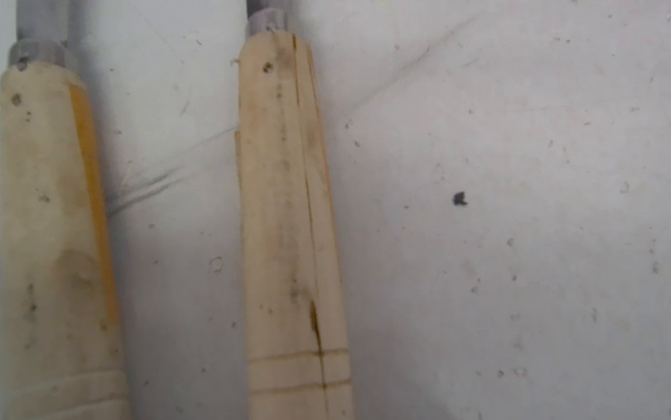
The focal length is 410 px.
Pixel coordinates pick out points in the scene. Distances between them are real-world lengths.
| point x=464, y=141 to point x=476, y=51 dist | 1 inch. |
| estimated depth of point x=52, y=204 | 4 inches. |
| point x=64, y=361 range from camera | 3 inches. |
